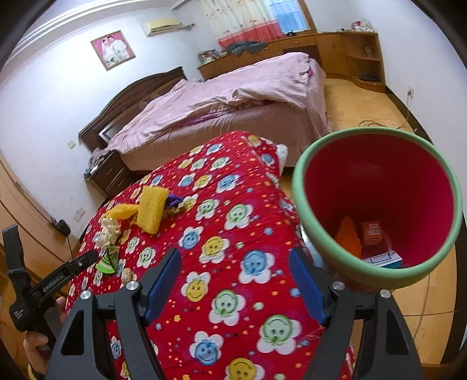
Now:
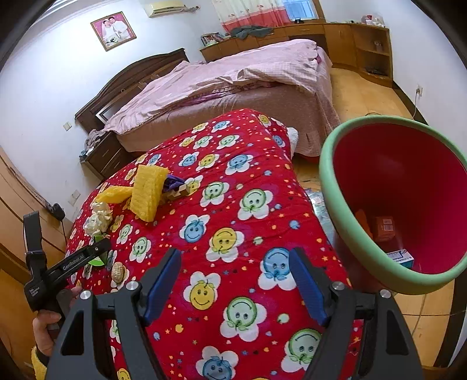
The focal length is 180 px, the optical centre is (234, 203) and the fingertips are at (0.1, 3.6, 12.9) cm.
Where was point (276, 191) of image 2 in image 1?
[255, 205]
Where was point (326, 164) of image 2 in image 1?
[296, 179]
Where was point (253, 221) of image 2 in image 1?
[236, 230]
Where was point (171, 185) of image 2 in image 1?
[171, 203]
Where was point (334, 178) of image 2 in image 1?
[302, 191]
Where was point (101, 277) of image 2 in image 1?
[111, 283]
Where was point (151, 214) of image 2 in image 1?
[155, 228]
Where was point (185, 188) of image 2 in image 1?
[183, 206]
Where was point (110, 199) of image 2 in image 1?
[118, 215]
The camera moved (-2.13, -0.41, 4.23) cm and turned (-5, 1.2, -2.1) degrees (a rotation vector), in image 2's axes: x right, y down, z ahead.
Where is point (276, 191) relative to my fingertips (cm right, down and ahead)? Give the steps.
In image 1: (255, 205)
Lens distortion: small
Corrected for the turn = (255, 205) rotated by (5, -1.2, 2.1) degrees = (251, 190)
Shift in x = 251 - 276 = -25 px
Pixels from centre = 251 - 234 = 17 px
Depth = (focal length * move right - pixels from centre * move ahead) / shift = (180 * (-2.13) - 17 * 4.23) / (-25) = (-383.4 - 71.91) / (-25) = -455.31 / (-25) = 18.2 cm
Right of the camera ~ 4.4 cm
Down from the camera ~ -1.2 cm
From the fingertips = (right, down, depth) - fingertips = (4.4, -1.2, 18.2) - (0.1, 3.6, 12.9) = (4.3, -4.8, 5.3) cm
Would the fingertips close on that exact spot? no
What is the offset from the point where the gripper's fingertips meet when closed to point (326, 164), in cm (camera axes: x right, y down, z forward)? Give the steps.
In image 1: (296, 179)
Lens distortion: too large to triangulate
Depth ~ 16.3 cm
Right of the camera ~ 9.4 cm
Down from the camera ~ -4.0 cm
From the fingertips = (right, down, depth) - fingertips = (9.4, -4.0, 16.3) - (0.1, 3.6, 12.9) = (9.3, -7.6, 3.4) cm
Would the fingertips close on that exact spot? no
